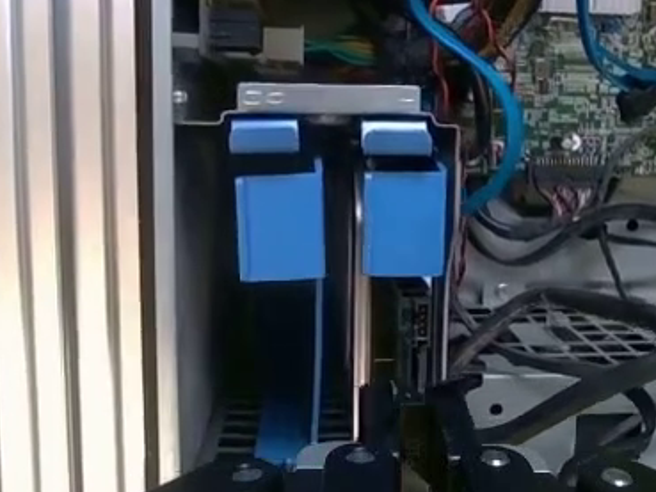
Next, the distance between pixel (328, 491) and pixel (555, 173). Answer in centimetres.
23.9 cm

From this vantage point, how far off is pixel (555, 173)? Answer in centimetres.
30.8 cm

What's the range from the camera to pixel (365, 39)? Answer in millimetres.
245 mm

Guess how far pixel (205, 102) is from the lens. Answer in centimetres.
17.9 cm

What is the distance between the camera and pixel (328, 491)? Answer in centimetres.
10.1 cm

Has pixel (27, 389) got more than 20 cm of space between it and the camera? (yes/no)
yes

